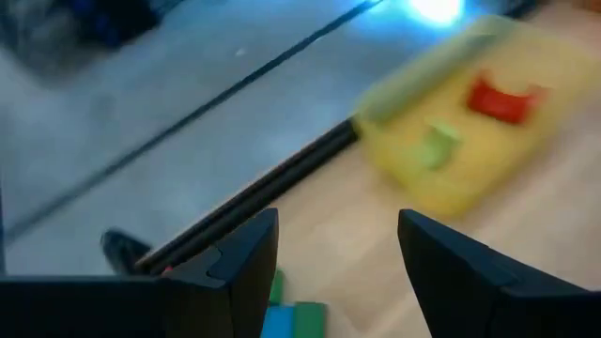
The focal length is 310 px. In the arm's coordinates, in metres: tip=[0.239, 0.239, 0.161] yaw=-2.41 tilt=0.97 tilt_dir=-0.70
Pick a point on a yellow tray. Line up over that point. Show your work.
Yellow tray: pixel (451, 141)
Going straight down, the gripper lands at: (358, 313)
Offset right in the image: about 0.102 m
Offset up in the image: about 0.138 m
Image right, in the arm's axes = (cos(yaw), sin(yaw)) = (cos(-2.41), sin(-2.41)) = (-0.744, -0.668)
Image up, in the arm's axes = (-sin(yaw), cos(yaw)) = (0.668, -0.744)
Move = offset right * image right + offset up * image up = 0.102 * (-0.744, -0.668) + 0.138 * (0.668, -0.744) = (0.016, -0.171) m
Target = tip + move = (0.239, 0.239) + (0.016, -0.171) = (0.255, 0.068) m
Length of the move = sqrt(0.016^2 + (-0.171)^2) = 0.172 m
Lined up already (within 0.02 m)? 0.172 >= 0.02, so no
